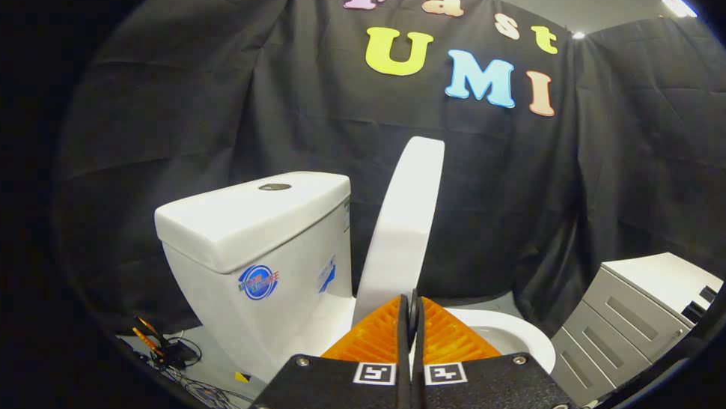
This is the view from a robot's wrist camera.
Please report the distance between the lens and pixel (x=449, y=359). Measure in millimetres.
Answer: 79 mm
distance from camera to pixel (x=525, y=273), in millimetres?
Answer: 985 mm
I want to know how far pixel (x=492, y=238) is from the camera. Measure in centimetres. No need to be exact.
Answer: 96 cm
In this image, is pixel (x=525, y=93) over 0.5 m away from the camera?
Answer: Yes
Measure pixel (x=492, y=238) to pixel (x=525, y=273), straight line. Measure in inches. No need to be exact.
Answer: 13 in
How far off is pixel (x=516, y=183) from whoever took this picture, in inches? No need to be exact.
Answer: 36 in
